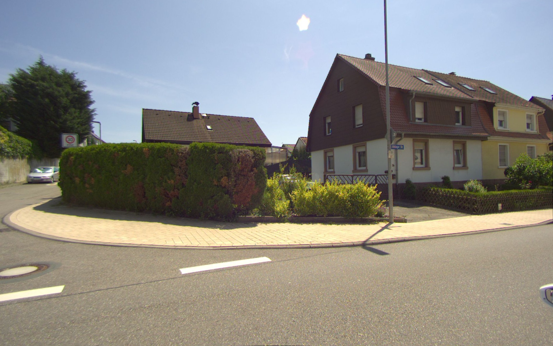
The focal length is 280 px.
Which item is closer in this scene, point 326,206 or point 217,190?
point 217,190

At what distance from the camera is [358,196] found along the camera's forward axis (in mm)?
9661

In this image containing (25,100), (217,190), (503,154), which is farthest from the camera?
(25,100)

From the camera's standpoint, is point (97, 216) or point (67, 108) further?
point (67, 108)

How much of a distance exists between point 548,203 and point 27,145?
129 feet

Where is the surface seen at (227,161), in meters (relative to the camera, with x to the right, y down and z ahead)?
(-1.59, -0.40, 8.77)

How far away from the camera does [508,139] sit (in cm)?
2108

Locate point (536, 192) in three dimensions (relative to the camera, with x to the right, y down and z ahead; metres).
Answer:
(13.10, 0.84, 14.42)

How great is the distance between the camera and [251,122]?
34.1 metres

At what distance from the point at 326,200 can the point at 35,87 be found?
108 ft

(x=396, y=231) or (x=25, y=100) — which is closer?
(x=396, y=231)

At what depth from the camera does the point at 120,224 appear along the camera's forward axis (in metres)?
7.76

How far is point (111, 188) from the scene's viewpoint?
1003cm

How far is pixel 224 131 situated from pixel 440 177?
68.4ft

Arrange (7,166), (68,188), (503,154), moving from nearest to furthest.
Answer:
(68,188)
(503,154)
(7,166)

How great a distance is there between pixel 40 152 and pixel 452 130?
36774 mm

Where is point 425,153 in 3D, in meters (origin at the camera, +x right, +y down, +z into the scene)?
(9.06, -1.29, 17.44)

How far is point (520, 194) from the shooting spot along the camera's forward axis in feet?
45.7

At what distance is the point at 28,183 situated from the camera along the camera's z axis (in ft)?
71.5

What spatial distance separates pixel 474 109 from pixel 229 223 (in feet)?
65.5

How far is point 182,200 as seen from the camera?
9049 mm

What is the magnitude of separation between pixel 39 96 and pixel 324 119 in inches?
1108

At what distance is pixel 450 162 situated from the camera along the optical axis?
60.3 feet
